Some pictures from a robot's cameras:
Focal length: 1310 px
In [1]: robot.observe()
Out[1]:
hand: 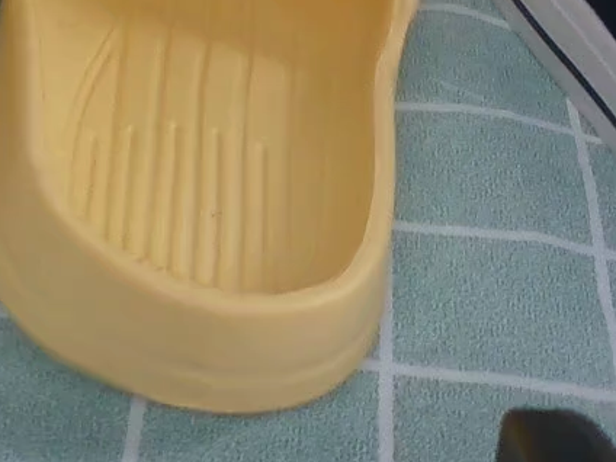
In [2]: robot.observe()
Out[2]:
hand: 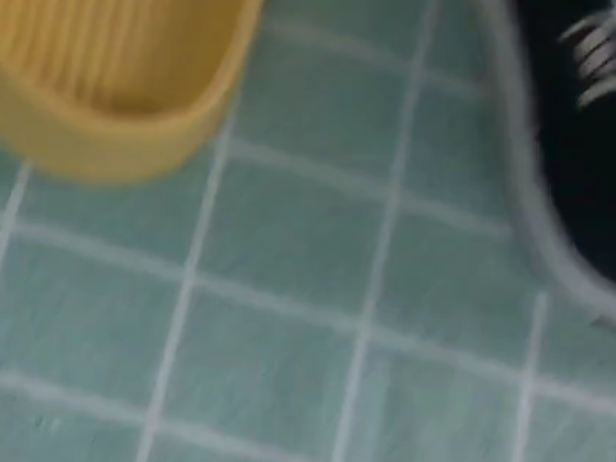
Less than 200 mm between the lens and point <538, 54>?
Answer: No
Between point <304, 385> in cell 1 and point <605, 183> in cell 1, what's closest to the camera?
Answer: point <304, 385> in cell 1
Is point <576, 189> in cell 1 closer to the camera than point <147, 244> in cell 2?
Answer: No
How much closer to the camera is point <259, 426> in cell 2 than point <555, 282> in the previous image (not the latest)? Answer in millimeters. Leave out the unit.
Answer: 52
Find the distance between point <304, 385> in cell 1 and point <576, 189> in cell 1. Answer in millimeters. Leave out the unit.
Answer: 148
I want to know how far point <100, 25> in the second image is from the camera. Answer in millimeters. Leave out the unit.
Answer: 331
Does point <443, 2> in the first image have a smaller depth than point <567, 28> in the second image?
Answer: No
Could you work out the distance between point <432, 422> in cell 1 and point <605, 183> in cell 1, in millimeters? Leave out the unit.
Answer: 128
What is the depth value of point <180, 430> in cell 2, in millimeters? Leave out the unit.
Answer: 326
